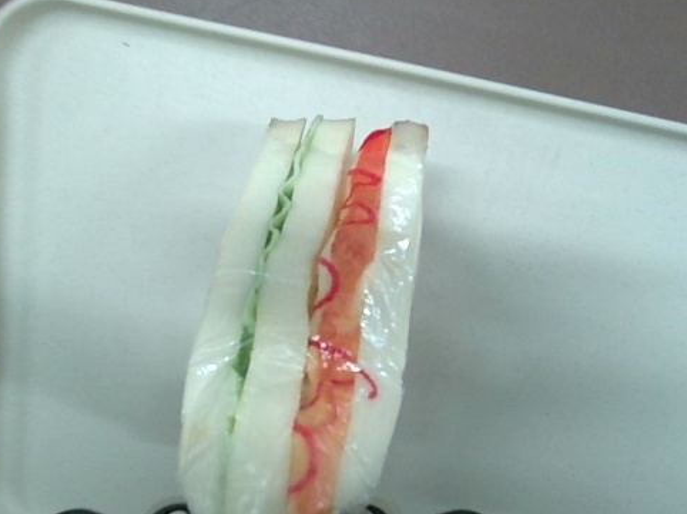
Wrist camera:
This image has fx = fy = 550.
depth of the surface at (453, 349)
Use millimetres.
248
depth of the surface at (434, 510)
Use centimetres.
26.7
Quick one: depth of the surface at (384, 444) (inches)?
4.3
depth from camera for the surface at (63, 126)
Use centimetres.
23.2
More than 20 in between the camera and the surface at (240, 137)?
No.
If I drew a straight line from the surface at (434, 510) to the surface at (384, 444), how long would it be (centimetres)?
18.4
